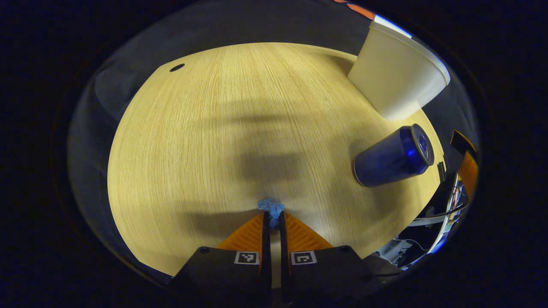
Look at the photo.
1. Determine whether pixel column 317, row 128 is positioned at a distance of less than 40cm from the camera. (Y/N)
Y.
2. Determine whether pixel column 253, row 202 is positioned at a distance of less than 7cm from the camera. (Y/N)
N.
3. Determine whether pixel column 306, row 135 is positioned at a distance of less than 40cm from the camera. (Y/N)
Y.
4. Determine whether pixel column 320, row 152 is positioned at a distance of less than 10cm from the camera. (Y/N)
N.
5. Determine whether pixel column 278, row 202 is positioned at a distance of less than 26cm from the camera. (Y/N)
Y.
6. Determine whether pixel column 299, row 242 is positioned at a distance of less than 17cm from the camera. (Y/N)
Y.
